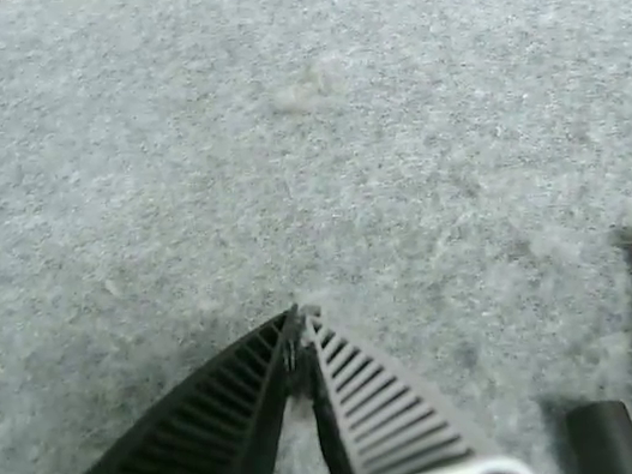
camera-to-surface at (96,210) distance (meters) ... 0.266
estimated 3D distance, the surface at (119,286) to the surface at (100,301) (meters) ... 0.010
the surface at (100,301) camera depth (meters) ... 0.230
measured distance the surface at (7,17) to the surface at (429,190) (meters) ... 0.367
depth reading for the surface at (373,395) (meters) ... 0.098
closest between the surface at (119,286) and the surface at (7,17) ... surface at (119,286)
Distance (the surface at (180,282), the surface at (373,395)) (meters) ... 0.147
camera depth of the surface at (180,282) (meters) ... 0.228
